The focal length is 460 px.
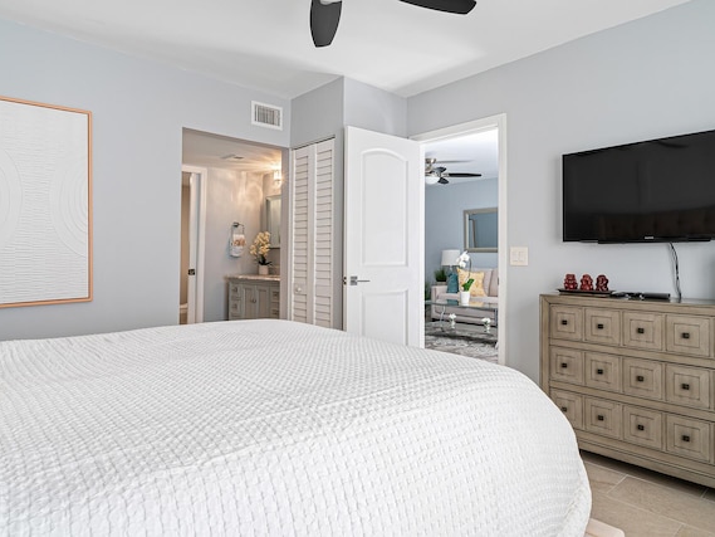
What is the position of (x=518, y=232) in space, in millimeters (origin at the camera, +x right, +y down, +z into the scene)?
(1145, -260, 3259)

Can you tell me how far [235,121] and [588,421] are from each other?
11.0 feet

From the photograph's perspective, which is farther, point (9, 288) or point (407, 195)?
point (407, 195)

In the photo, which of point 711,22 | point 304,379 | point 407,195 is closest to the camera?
point 304,379

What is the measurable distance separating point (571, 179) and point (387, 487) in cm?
263

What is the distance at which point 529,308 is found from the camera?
3.19 meters

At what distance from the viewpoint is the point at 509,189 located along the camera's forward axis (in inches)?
130

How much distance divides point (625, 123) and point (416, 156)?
1629 mm

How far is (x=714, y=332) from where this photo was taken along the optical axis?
214 centimetres

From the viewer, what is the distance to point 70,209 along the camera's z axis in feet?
9.79

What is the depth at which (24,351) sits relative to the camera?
59.8 inches

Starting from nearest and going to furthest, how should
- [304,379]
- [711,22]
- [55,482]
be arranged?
[55,482] → [304,379] → [711,22]

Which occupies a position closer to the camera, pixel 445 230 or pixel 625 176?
pixel 625 176

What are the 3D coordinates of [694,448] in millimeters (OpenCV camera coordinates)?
(1617, 862, 2200)

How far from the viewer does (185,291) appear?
24.6 feet

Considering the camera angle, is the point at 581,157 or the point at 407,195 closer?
the point at 581,157

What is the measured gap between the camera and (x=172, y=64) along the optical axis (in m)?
3.42

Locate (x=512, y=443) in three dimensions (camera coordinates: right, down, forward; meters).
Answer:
(0.37, 0.42, 1.09)

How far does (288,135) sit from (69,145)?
5.74ft

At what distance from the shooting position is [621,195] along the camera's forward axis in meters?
2.68

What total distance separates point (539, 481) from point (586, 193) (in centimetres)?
219

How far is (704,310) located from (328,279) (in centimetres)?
245

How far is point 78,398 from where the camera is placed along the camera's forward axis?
986 mm
